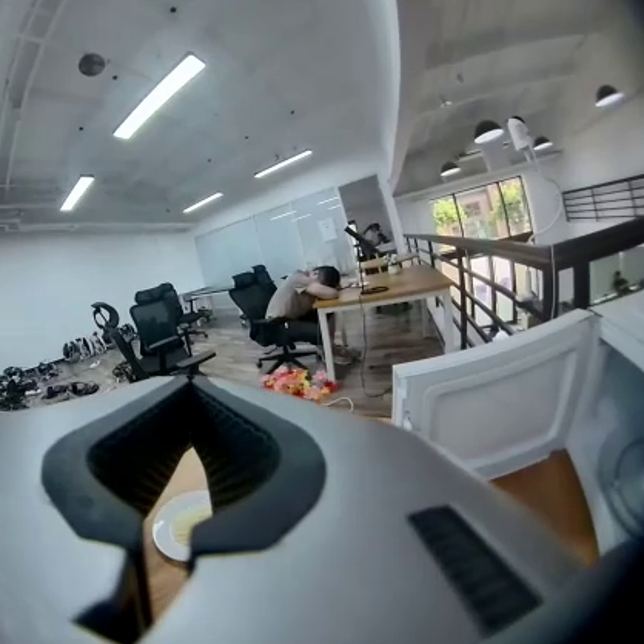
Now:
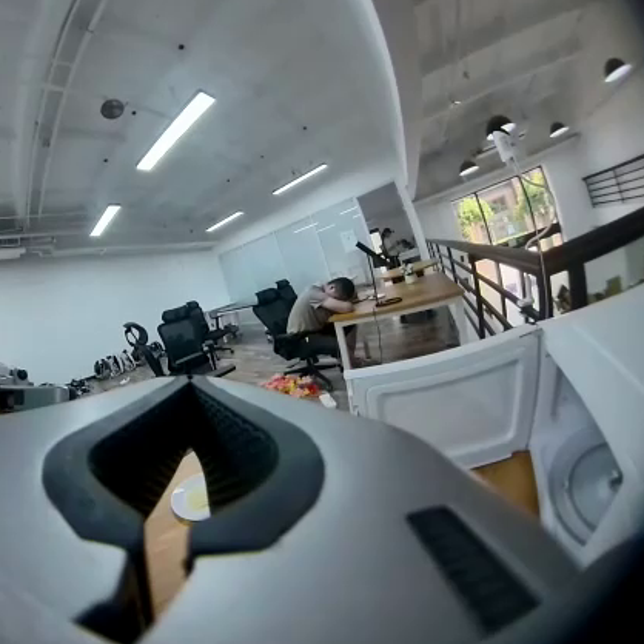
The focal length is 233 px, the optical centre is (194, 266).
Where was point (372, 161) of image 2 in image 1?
[356, 152]
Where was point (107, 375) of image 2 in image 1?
[76, 358]
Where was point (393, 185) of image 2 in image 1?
[375, 178]
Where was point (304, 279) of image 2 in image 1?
[280, 266]
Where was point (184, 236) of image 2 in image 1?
[160, 215]
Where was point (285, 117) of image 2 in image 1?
[274, 99]
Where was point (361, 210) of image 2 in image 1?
[341, 200]
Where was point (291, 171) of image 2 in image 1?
[275, 155]
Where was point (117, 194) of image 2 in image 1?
[91, 167]
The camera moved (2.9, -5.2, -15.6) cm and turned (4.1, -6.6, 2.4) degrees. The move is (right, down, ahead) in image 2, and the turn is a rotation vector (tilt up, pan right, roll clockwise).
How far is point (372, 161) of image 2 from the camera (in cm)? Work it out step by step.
Same point in image 1: (356, 152)
Lens distortion: too large to triangulate
Estimated depth ~ 373.2 cm
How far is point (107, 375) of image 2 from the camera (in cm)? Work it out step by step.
Same point in image 1: (76, 358)
Lens distortion: too large to triangulate
Estimated depth ~ 442.8 cm
